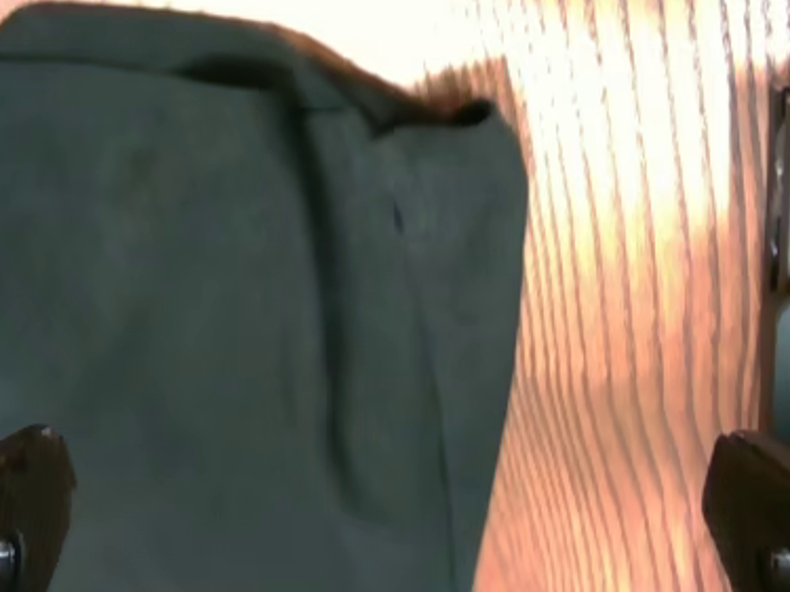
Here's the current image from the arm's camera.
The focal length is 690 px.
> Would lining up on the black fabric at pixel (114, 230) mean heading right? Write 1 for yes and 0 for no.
0
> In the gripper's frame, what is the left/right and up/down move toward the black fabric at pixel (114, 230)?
left by 100 millimetres, down by 37 millimetres
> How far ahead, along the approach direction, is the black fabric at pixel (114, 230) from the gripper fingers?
~149 millimetres
